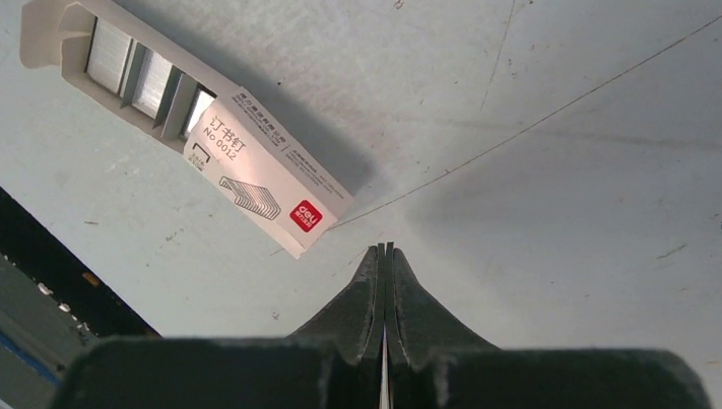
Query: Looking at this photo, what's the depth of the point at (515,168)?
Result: 145 millimeters
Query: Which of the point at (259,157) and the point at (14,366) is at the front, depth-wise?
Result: The point at (259,157)
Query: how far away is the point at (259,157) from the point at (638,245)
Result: 133 millimeters
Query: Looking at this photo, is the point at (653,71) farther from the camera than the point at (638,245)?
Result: No
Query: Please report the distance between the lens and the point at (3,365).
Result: 275 millimeters
